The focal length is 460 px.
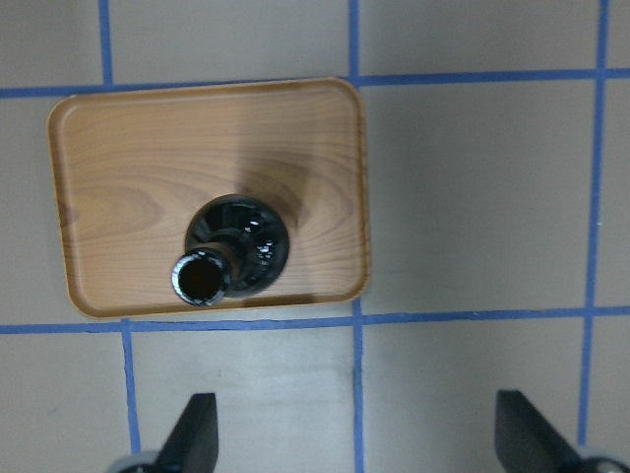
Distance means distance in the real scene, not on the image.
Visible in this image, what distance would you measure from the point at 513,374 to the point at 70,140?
1.695 ft

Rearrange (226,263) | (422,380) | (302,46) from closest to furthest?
1. (226,263)
2. (302,46)
3. (422,380)

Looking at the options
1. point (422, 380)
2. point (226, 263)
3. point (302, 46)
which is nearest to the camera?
point (226, 263)

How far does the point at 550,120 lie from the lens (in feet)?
1.49

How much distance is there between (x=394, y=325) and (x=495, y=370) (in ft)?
0.39

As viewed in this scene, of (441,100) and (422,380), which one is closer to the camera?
(441,100)

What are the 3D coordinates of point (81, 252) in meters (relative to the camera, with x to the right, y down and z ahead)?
(-0.245, 0.018, 0.467)

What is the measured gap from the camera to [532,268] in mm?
471

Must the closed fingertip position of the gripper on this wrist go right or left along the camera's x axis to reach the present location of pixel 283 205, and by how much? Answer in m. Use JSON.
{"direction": "left", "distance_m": 0.049}

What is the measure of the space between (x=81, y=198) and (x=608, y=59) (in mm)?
543

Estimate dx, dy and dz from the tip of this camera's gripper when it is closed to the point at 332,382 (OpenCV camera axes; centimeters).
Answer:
(0.2, 9.8, 32.5)

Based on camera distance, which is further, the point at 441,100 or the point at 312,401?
the point at 312,401

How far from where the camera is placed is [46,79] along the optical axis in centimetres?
44.8

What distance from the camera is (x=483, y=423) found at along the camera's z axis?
1.612 ft

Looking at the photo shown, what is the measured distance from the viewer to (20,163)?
458 mm

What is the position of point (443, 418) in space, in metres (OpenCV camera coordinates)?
(0.134, 0.197, 0.490)

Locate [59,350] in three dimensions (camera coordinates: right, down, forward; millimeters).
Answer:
(-275, 122, 482)

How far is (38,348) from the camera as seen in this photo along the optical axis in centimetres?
48.1

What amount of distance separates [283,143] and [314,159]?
0.04 metres

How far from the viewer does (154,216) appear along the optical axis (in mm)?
462

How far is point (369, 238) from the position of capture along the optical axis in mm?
465

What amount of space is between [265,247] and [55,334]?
0.915 feet

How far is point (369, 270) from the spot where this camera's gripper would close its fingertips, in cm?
31.0

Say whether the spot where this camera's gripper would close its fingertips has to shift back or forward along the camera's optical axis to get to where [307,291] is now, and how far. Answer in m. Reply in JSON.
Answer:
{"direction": "forward", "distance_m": 0.310}

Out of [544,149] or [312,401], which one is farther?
[312,401]

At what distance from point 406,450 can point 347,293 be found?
0.616ft

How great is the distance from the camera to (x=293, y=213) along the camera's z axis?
0.46m
